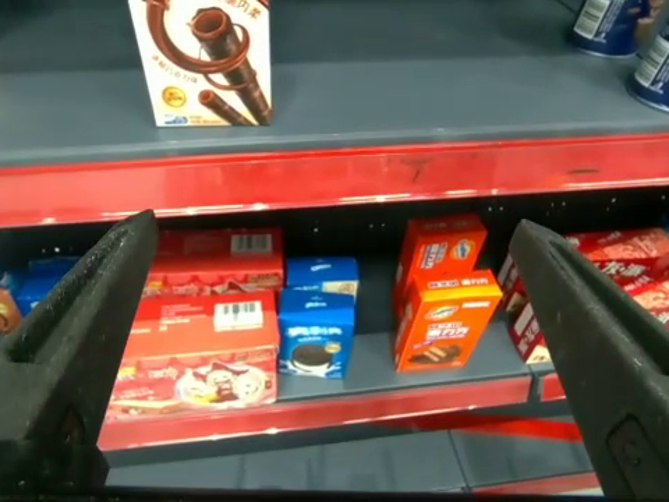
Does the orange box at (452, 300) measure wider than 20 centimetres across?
no
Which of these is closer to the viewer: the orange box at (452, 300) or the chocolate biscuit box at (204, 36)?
the chocolate biscuit box
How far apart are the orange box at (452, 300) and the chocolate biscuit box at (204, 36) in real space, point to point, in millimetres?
415 millimetres
